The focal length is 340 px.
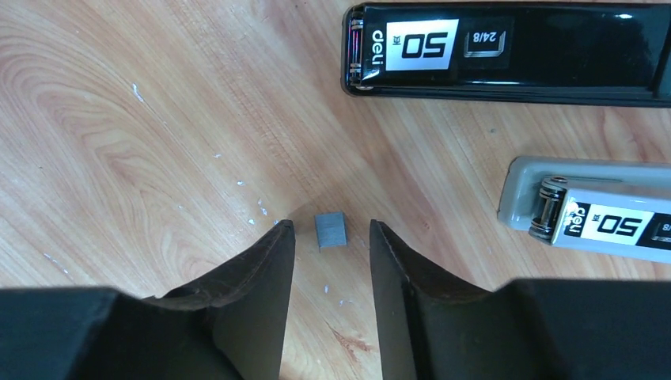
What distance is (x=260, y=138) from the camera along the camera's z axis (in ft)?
0.46

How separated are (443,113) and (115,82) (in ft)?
0.43

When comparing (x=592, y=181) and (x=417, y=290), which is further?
(x=592, y=181)

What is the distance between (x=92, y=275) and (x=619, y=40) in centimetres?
21.2

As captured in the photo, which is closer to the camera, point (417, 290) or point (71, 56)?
point (417, 290)

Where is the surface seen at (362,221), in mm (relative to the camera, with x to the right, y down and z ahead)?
(14, 15, 153)

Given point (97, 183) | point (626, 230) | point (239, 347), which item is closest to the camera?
point (239, 347)

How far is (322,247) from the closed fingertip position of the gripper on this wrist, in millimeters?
11

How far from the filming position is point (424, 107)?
13.9cm

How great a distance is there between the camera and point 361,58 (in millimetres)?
103

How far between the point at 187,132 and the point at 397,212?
9.5 centimetres

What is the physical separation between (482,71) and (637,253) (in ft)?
0.30

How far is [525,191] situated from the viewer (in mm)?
142

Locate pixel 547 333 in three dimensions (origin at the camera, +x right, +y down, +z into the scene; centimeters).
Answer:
(2.0, 1.3, 3.0)

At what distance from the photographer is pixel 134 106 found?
0.433 feet

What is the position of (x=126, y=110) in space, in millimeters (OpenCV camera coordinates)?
(-81, -31, 132)

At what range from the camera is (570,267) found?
168mm

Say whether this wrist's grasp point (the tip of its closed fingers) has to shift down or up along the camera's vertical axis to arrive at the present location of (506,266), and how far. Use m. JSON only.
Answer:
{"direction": "down", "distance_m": 0.020}

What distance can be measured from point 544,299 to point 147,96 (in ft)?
0.47

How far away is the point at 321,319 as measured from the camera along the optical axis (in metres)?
0.17

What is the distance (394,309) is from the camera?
0.08 m

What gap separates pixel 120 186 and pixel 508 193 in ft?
0.55

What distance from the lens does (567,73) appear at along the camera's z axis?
9.3cm

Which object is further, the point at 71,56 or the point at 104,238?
the point at 104,238

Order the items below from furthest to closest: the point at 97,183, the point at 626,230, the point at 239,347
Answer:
the point at 97,183 → the point at 626,230 → the point at 239,347

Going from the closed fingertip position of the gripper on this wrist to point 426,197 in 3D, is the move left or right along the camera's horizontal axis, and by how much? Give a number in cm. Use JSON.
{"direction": "right", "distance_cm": 4.8}

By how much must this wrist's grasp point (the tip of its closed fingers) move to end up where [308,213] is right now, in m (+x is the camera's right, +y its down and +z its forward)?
(-0.004, -0.007, 0.001)
